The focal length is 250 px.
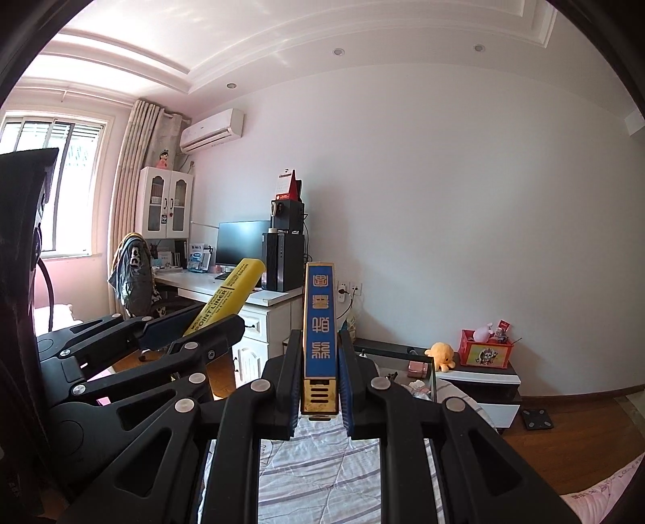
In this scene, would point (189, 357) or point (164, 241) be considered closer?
point (189, 357)

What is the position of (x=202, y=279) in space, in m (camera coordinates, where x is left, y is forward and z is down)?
(0.911, 1.824, 0.027)

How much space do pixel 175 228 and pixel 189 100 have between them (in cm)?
141.9

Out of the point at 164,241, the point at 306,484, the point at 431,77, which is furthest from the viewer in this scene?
the point at 164,241

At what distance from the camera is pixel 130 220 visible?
181.5cm

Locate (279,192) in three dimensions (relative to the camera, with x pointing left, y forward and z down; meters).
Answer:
(0.248, 1.558, -0.551)

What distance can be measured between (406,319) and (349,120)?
1.48 meters

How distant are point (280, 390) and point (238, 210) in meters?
2.16

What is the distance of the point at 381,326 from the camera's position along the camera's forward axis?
1609mm

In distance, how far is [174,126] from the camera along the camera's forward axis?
6.918 ft

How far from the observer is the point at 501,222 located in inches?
48.54

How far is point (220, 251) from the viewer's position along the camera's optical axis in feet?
6.33

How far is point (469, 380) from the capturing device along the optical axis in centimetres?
105.0

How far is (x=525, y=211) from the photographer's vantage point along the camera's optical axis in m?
1.15

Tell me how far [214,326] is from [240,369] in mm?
1520

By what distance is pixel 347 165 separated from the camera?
161.6cm

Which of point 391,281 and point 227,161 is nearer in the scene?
point 391,281

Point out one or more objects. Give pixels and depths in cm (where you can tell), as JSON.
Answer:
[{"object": "highlighter", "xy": [226, 302], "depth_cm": 14.5}, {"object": "orange plush", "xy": [440, 355], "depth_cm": 119.7}, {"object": "black-rimmed pink tray", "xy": [397, 351]}, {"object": "red box", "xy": [486, 355], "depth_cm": 114.9}]
